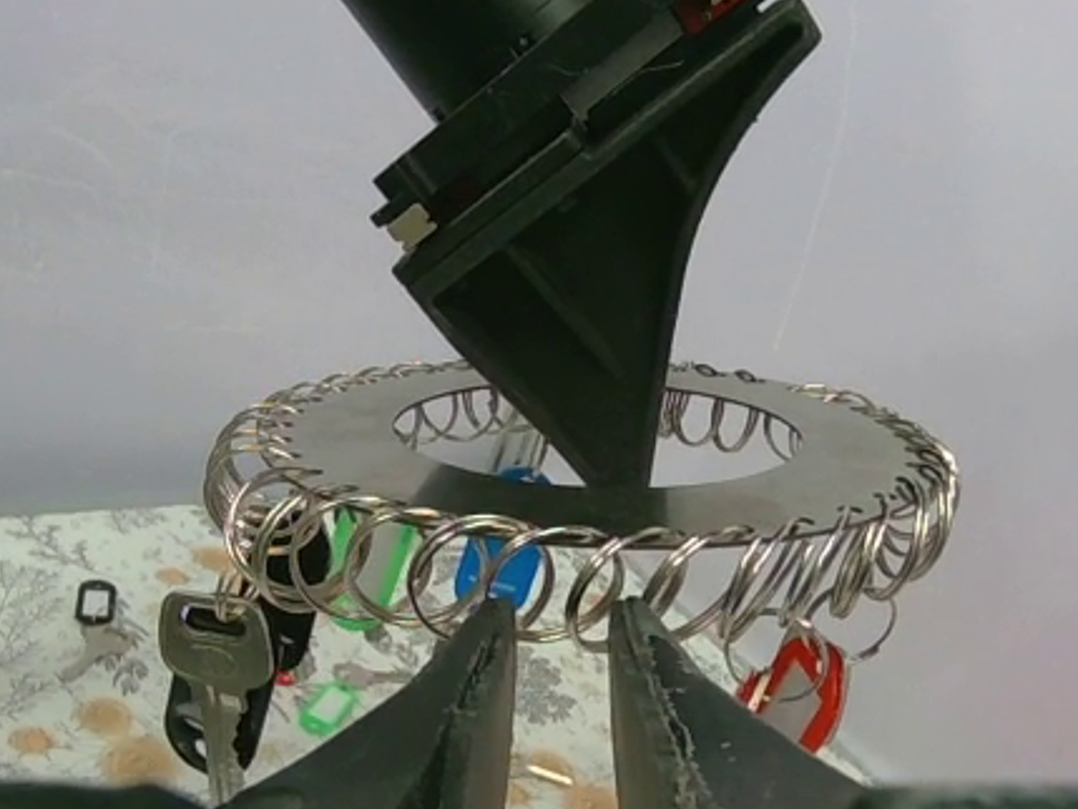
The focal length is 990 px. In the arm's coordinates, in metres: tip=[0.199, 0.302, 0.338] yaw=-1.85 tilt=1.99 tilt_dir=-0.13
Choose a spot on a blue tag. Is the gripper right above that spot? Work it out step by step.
Blue tag: at (518, 574)
Where the gripper would land: (564, 618)
Gap right in the picture ≈ -0.009 m
Gap up in the picture ≈ 0.005 m
Picture right, in the arm's axes = (cos(yaw), sin(yaw)) = (cos(-1.85), sin(-1.85)) = (-0.276, -0.961)
Picture up, in the arm's axes = (-sin(yaw), cos(yaw)) = (0.961, -0.276)
Move = gap right · picture right + gap up · picture up = -0.009 · (-0.276, -0.961) + 0.005 · (0.961, -0.276) = (0.007, 0.007) m
Target = tip + move = (0.199, 0.302) + (0.007, 0.007) = (0.206, 0.309) m
Distance to move = √(0.007² + 0.007²) = 0.010 m
Lined up (within 0.02 m)? 0.010 < 0.02, so yes
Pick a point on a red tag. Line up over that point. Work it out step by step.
Red tag: at (797, 697)
Where the gripper would land: (564, 618)
Gap right in the picture ≈ 0.045 m
Gap up in the picture ≈ 0.013 m, after correcting for the viewing angle (in raw pixels, the point is below the landing spot)
Picture right, in the arm's axes = (cos(yaw), sin(yaw)) = (cos(-1.85), sin(-1.85)) = (-0.276, -0.961)
Picture up, in the arm's axes = (-sin(yaw), cos(yaw)) = (0.961, -0.276)
Move = gap right · picture right + gap up · picture up = 0.045 · (-0.276, -0.961) + 0.013 · (0.961, -0.276) = (0.000, -0.047) m
Target = tip + move = (0.199, 0.302) + (0.000, -0.047) = (0.199, 0.255) m
Distance to move = √(0.000² + (-0.047)²) = 0.047 m
Lined up already (within 0.02 m)? 0.047 ≥ 0.02, so no
